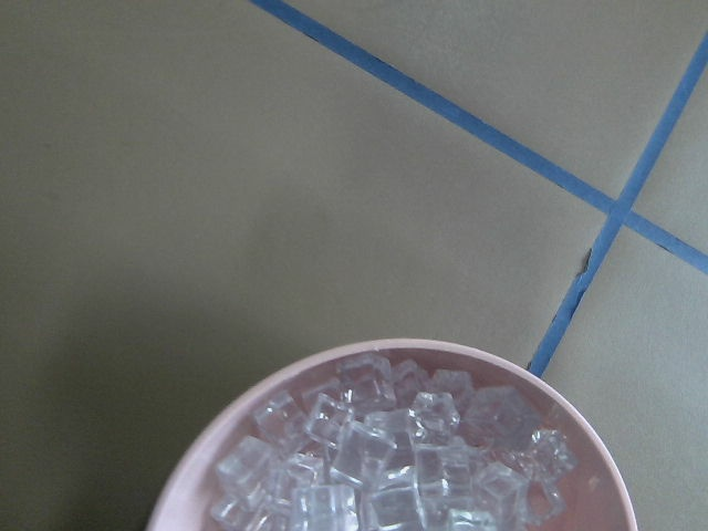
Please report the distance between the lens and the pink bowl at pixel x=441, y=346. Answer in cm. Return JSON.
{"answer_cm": 20.3}
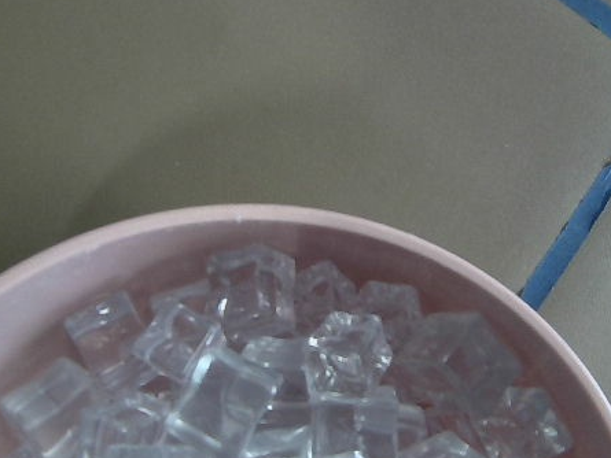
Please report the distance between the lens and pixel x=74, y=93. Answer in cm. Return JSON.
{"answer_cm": 23.8}
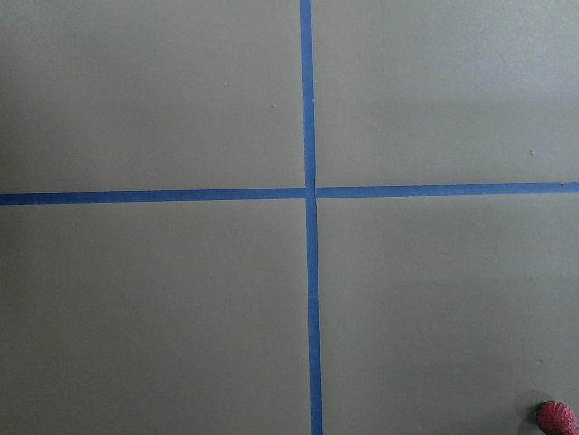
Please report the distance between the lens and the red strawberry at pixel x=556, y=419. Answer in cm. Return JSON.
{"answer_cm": 35.6}
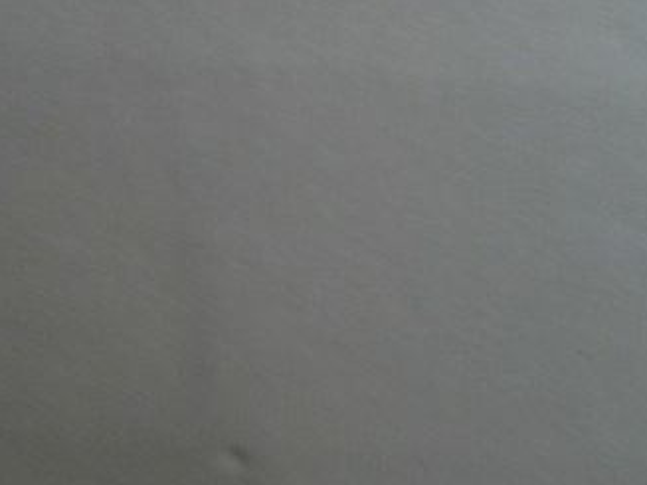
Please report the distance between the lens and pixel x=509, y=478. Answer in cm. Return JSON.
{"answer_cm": 17.1}
